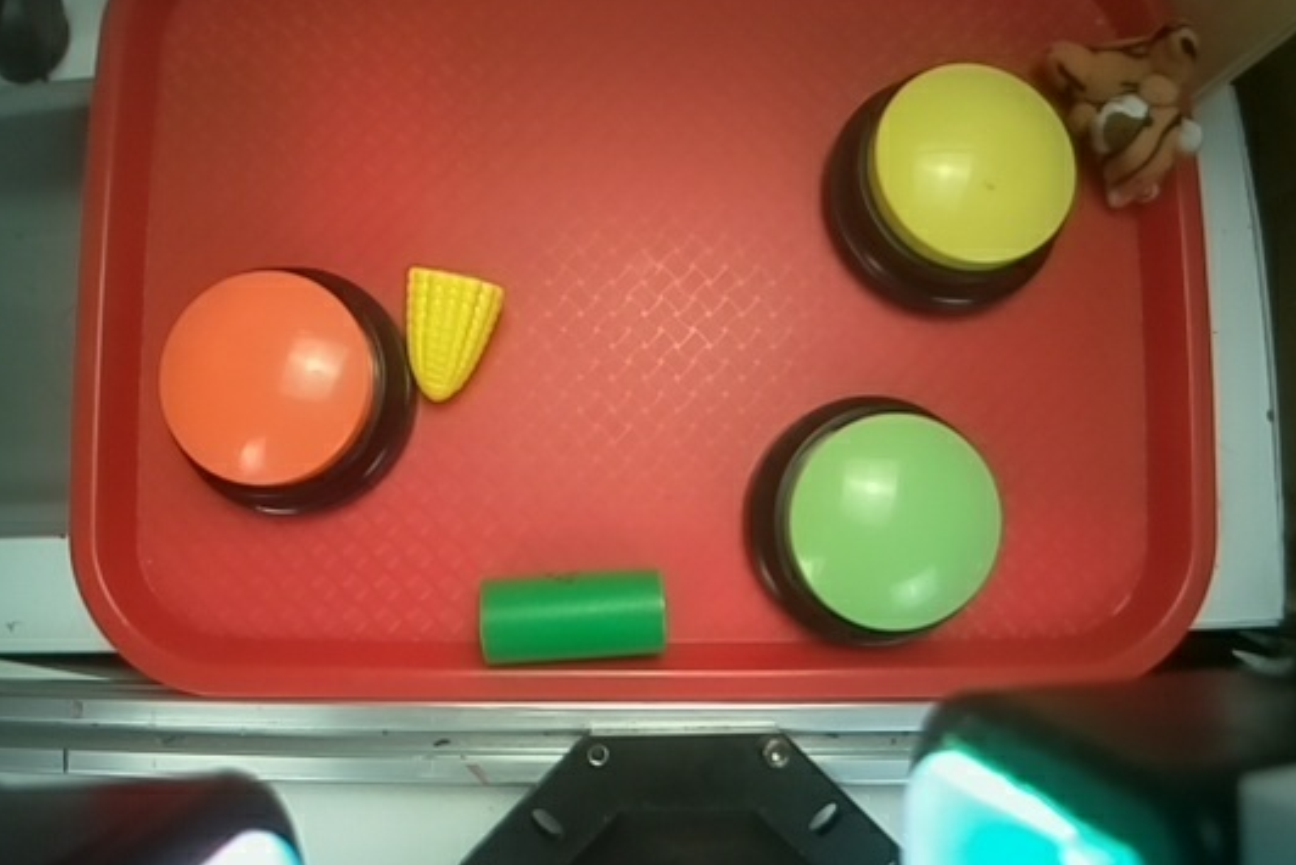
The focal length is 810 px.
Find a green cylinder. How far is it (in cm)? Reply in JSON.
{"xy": [573, 620], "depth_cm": 27.2}
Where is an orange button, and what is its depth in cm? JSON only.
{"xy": [271, 378], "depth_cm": 26.0}
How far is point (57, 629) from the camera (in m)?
0.300
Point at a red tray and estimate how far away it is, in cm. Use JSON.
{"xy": [607, 86], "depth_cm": 30.5}
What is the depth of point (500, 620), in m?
0.270
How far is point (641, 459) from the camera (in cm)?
30.1
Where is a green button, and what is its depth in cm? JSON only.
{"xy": [887, 515], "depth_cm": 26.6}
